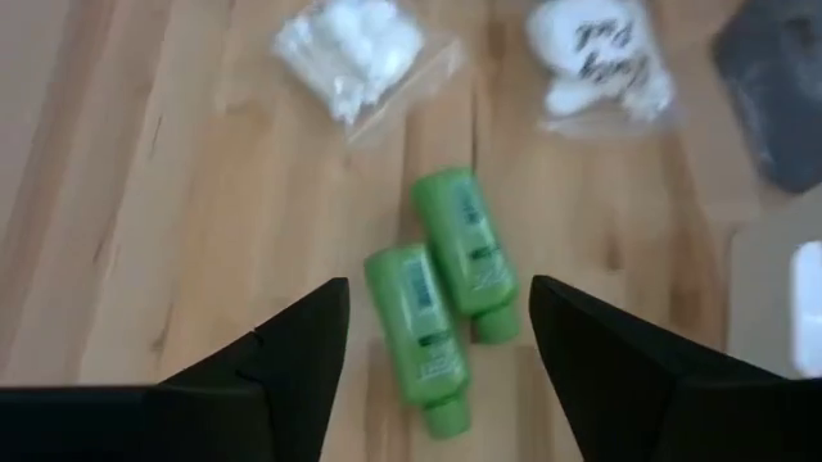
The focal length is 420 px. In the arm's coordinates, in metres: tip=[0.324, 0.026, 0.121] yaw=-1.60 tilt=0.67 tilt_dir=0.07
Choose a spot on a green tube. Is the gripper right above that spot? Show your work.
Green tube: at (409, 300)
Spot straight below the gripper: (446, 331)
Gap right in the image ≈ -0.018 m
Gap up in the image ≈ 0.015 m
Image right, in the arm's axes = (cos(yaw), sin(yaw)) = (cos(-1.60), sin(-1.60)) = (-0.029, -1.000)
Image up, in the arm's axes = (-sin(yaw), cos(yaw)) = (1.000, -0.029)
Move = gap right × image right + gap up × image up = -0.018 × (-0.029, -1.000) + 0.015 × (1.000, -0.029) = (0.016, 0.018) m
Target = tip + move = (0.324, 0.026) + (0.016, 0.018) = (0.340, 0.044) m
Length of the move = √(0.016² + 0.018²) = 0.024 m
Lined up (within 0.02 m)? 0.024 ≥ 0.02, so no
